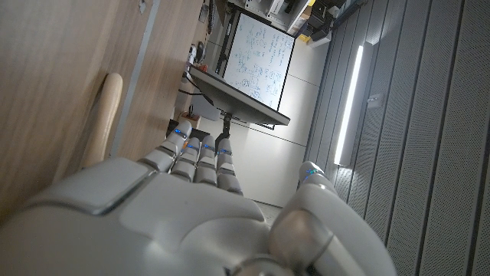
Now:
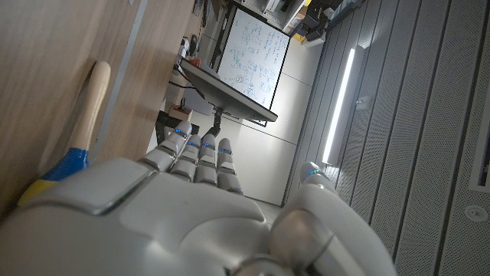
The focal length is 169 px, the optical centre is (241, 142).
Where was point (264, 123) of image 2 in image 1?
[272, 126]
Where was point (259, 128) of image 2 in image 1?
[267, 131]
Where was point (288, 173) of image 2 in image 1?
[297, 176]
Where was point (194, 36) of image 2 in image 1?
[200, 43]
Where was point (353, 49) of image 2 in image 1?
[361, 46]
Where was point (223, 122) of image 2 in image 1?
[232, 127]
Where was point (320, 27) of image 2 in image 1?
[325, 27]
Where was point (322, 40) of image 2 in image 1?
[328, 39]
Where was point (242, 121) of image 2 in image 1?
[249, 125]
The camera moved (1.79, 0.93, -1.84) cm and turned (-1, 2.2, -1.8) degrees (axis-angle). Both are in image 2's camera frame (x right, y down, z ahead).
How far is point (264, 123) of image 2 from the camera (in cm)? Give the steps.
Same point in image 1: (272, 126)
Lens distortion: small
With the camera's turn undone = (272, 126) rotated by (1, -2.2, 1.8) degrees = (266, 124)
Parallax in x = 266 - 264 = 2 px, too small to triangulate
Estimated depth ≈ 217.2 cm
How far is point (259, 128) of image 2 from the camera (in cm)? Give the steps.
Same point in image 1: (267, 131)
Lens distortion: small
With the camera's turn undone = (267, 131) rotated by (1, -2.2, 1.8) degrees = (261, 129)
Parallax in x = 261 - 259 = 2 px, too small to triangulate
Estimated depth ≈ 243.3 cm
